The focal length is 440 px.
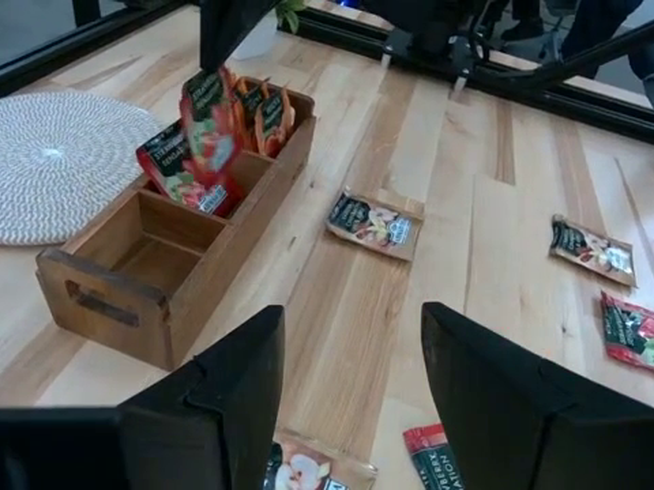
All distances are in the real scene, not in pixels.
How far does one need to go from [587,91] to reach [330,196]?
500 mm

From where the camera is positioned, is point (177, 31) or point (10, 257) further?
point (177, 31)

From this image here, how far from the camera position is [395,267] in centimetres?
34.9

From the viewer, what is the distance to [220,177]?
32.8 centimetres

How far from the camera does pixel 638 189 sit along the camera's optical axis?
52.2 centimetres

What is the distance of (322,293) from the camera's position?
31.6 centimetres

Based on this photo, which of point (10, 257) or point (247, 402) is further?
point (10, 257)

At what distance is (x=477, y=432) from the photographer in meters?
0.08

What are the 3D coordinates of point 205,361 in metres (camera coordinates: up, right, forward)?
(-0.020, -0.021, 0.074)

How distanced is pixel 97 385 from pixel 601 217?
48.0cm

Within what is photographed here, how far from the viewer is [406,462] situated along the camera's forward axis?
24.2 cm

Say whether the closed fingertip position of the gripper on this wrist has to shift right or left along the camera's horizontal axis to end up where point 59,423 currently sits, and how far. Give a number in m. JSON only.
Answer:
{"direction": "left", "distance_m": 0.029}

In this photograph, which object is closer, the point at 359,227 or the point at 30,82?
the point at 359,227

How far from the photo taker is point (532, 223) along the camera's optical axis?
429mm

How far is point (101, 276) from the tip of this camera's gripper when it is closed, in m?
0.16

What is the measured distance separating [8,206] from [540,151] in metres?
0.55

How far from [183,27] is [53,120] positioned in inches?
11.33

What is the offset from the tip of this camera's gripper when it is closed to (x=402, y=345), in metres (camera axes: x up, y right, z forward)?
(-0.047, 0.043, 0.187)

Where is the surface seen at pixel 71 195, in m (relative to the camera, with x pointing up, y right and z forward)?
(0.037, -0.191, 0.324)

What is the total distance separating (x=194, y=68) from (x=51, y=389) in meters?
0.41

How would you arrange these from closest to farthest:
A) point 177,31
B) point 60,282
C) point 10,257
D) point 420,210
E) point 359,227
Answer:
point 60,282 < point 10,257 < point 359,227 < point 420,210 < point 177,31

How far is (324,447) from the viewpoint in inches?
9.29

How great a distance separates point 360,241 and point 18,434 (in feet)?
1.07

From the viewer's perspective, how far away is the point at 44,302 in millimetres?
265

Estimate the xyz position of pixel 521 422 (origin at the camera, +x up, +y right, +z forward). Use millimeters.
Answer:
(-26, 28, 64)

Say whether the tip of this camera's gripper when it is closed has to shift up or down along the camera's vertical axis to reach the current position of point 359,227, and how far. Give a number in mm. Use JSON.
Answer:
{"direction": "up", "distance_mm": 34}

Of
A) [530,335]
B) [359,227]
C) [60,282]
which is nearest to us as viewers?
[60,282]
